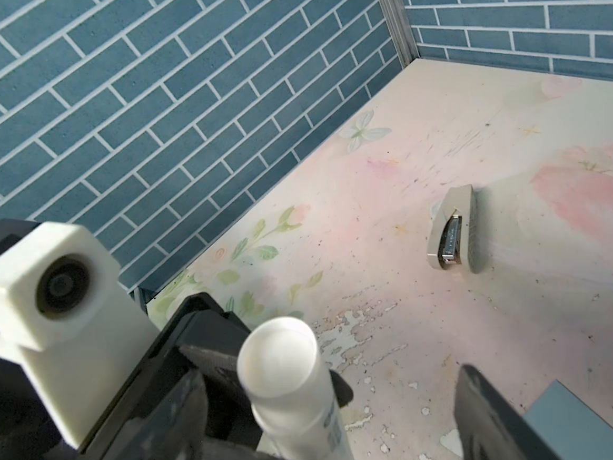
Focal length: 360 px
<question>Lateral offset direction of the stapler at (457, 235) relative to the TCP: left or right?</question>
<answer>Right</answer>
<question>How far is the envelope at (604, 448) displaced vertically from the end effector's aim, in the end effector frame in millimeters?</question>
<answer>Down: 192 millimeters</answer>
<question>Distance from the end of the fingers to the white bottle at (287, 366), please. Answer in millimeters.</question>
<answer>11 millimeters</answer>
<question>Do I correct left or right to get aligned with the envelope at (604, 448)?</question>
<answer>Right</answer>
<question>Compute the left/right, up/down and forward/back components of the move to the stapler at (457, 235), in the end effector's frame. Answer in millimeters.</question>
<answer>Right: 155 millimeters, down: 147 millimeters, forward: 277 millimeters</answer>
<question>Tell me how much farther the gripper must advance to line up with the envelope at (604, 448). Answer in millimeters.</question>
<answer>87 millimeters</answer>
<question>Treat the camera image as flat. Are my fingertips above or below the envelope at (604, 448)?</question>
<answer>Above</answer>
